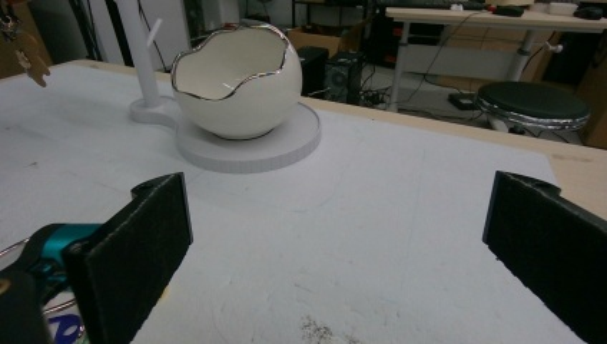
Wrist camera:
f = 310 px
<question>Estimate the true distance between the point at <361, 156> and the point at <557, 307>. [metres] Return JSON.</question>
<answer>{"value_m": 0.27}</answer>
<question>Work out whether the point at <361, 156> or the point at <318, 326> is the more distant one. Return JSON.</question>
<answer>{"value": "point at <361, 156>"}</answer>
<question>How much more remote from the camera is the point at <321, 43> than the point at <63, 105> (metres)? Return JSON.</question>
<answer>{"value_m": 1.73}</answer>
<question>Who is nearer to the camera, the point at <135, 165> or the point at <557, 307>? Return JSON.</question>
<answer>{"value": "point at <557, 307>"}</answer>
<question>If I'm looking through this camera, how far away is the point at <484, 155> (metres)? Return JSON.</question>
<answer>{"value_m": 0.34}</answer>
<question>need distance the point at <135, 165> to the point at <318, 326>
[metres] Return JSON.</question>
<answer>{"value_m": 0.24}</answer>
